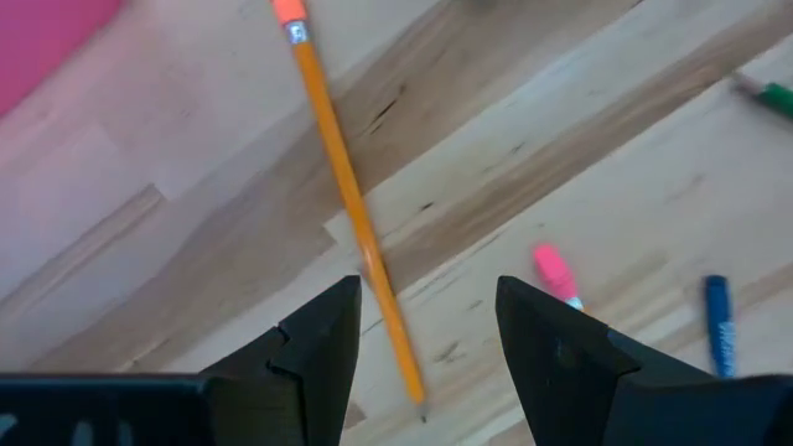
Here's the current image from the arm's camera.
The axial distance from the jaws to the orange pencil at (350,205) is 65mm.
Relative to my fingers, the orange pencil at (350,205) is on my left.
